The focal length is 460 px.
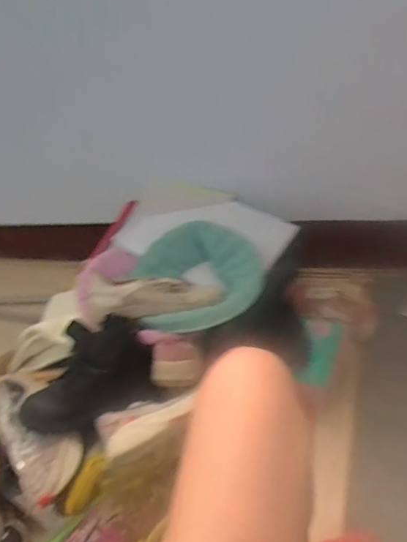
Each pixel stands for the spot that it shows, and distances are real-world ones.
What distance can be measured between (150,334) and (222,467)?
44.2cm

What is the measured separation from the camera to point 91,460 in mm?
845

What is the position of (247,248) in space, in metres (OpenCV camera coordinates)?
(0.097, -0.049, 1.002)

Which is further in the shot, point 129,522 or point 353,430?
point 353,430

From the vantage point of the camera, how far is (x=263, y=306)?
947 mm

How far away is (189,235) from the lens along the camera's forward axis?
1.038m

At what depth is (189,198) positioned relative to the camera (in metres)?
1.218

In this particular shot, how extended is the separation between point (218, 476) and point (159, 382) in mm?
411

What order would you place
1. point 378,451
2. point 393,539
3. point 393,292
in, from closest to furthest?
1. point 393,539
2. point 378,451
3. point 393,292

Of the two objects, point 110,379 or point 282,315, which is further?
point 282,315

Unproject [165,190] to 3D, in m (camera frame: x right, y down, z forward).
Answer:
(-0.098, -0.209, 1.194)

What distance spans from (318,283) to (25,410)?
73.6 cm

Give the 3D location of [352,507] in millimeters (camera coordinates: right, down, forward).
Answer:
(286, 454, 871)

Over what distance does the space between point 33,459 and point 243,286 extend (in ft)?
1.713

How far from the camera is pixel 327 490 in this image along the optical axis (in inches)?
35.19

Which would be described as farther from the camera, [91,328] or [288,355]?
[288,355]

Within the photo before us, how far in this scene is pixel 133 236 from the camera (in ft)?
3.694

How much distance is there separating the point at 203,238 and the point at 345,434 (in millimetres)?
523

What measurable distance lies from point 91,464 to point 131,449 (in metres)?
0.077

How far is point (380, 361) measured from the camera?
40.24 inches

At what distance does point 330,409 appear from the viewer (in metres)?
0.983

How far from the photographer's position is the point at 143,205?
1.199 metres

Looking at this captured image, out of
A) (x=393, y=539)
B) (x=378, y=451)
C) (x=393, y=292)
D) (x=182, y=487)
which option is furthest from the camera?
(x=393, y=292)
